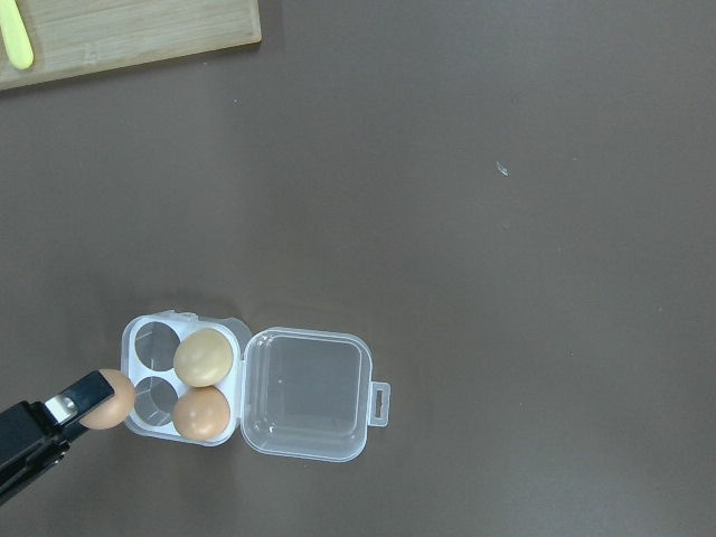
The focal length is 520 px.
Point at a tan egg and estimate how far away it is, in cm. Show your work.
Location: (115, 408)
Edges: (100, 429), (122, 373)
Span in pixels = sqrt((122 - 100)^2 + (429 - 373)^2) = 60 px
Physical span: about 4.0 cm
Depth = focal length * physical span / span in pixels = 520 * 4.0 / 60 = 34.7 cm
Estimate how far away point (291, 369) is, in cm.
43.5
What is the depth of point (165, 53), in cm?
41.5
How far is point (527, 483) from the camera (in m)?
0.413
